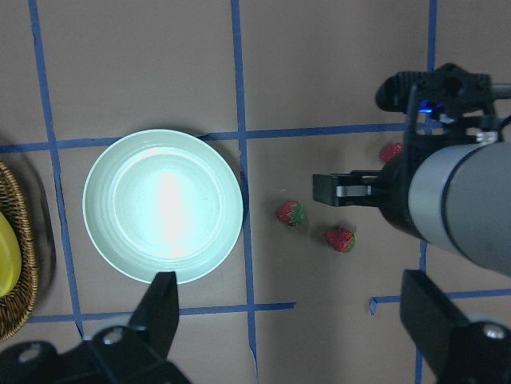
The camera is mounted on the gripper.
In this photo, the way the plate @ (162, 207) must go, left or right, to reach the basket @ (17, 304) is left.
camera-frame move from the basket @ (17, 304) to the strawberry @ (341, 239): 420 millimeters to the right, 86 millimeters up and 9 millimeters back
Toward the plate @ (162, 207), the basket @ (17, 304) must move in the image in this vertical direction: up.
